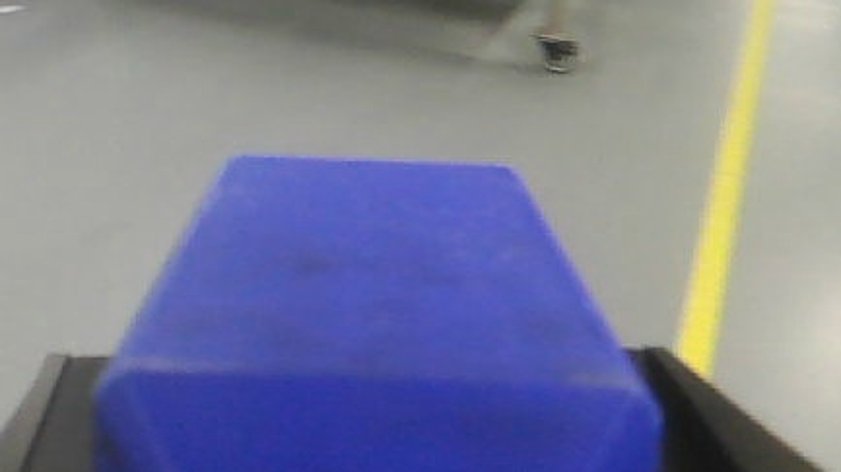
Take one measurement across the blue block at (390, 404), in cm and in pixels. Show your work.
Physical span: about 4.5 cm
Edge pixels: (96, 404), (655, 404)
Span in pixels = 655 - 96 = 559 px
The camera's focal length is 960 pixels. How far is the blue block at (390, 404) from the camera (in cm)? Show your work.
Depth = focal length * physical span / span in pixels = 960 * 4.5 / 559 = 7.7 cm
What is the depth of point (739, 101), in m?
2.377
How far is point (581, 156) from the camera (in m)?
2.150
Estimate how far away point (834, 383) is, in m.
1.544
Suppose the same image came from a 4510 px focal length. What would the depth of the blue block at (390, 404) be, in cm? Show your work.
Depth = focal length * physical span / span in pixels = 4510 * 4.5 / 559 = 36.3 cm
